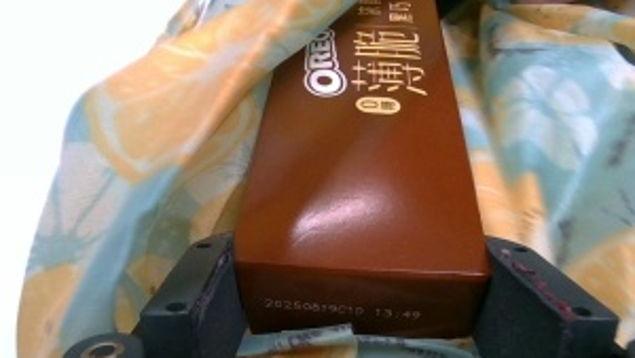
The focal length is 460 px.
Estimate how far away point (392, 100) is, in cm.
12.3
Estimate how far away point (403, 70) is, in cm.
13.5
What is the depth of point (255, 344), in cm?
9.3
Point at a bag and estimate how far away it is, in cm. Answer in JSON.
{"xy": [125, 126], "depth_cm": 10.1}
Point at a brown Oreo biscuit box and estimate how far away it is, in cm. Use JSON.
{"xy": [360, 170], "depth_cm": 10.0}
